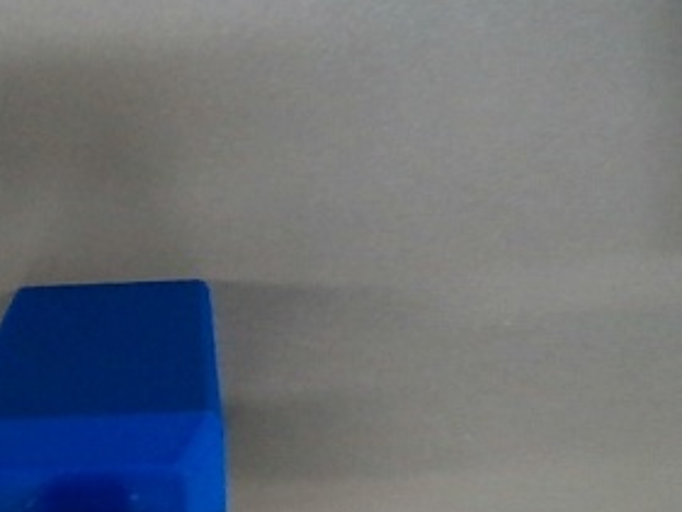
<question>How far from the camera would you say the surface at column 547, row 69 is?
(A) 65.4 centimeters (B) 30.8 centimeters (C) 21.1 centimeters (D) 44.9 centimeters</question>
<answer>(C)</answer>
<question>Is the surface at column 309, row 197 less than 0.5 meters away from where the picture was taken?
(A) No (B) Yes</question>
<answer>(B)</answer>
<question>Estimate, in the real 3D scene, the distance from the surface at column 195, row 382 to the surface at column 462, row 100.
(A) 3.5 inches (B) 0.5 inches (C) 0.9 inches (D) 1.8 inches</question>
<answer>(A)</answer>
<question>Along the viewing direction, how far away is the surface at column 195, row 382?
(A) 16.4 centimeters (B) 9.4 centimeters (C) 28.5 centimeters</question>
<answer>(A)</answer>
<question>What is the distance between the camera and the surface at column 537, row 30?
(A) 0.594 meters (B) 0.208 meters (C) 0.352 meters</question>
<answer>(B)</answer>
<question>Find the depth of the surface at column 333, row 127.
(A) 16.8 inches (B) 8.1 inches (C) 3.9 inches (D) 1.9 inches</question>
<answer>(B)</answer>
